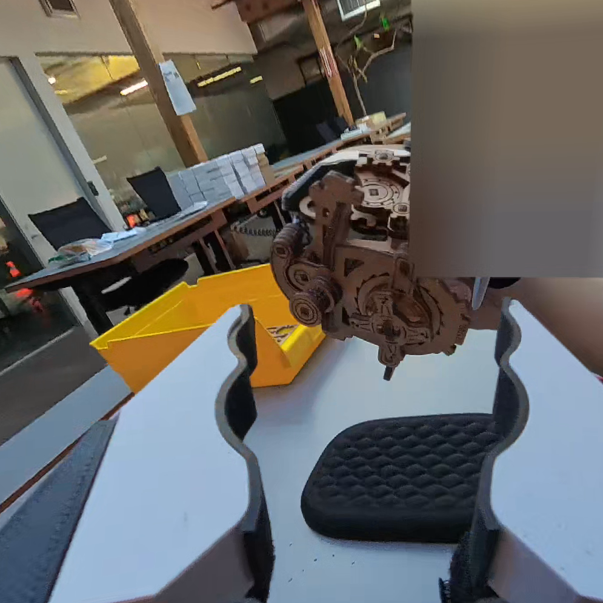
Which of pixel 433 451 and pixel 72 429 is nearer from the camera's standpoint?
pixel 433 451

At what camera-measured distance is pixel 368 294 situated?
0.17 meters

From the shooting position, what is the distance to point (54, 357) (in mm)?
4489

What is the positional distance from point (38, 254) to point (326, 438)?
5.25 meters

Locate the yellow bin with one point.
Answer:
[175, 331]

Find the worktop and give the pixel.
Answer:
[351,577]

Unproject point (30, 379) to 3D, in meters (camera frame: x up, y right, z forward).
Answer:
(-0.636, -2.033, 4.126)

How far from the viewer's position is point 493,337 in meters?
0.54

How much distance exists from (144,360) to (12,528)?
63.7 cm

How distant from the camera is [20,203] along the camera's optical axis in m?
5.13

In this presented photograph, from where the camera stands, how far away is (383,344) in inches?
6.93

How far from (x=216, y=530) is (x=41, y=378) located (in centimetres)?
441.9

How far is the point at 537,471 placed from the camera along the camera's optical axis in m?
0.07

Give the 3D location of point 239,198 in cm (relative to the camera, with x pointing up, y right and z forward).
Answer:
(68.1, -38.1, 354.7)

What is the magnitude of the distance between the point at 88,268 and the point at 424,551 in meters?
2.41

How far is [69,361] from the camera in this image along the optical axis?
4178 millimetres

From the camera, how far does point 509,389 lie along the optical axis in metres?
0.09
